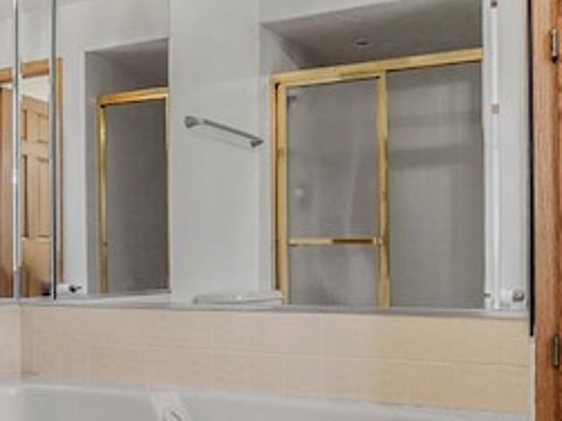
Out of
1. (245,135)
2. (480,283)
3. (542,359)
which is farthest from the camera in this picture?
(245,135)

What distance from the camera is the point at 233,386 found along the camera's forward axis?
212 centimetres

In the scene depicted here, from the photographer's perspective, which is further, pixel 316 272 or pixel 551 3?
pixel 316 272

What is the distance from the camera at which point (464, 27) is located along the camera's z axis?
6.46 ft

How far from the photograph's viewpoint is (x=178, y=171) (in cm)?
256

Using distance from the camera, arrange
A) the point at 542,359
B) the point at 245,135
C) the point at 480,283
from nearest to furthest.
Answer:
the point at 542,359 → the point at 480,283 → the point at 245,135

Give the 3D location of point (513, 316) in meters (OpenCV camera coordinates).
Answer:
(0.60, 0.27, 1.75)

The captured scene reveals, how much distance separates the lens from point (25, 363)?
101 inches

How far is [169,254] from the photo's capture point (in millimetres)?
2506

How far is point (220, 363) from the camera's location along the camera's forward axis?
2.16 metres

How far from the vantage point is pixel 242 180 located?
2353 mm

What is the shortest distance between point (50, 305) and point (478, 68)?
1658mm

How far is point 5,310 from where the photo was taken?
2.54 meters

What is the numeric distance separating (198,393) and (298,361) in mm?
353

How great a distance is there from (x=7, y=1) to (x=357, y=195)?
4.91 ft

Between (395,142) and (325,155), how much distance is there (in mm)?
227

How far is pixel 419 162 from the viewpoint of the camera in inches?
80.5

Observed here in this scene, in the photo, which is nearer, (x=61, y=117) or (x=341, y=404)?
(x=341, y=404)

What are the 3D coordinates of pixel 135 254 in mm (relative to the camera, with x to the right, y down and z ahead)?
(-525, 165, 2576)

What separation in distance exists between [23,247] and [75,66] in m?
0.70

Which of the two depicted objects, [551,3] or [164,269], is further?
[164,269]

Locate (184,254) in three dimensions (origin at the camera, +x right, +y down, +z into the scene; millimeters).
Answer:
(-333, 158, 2468)

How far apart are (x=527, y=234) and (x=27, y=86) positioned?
1.88 metres
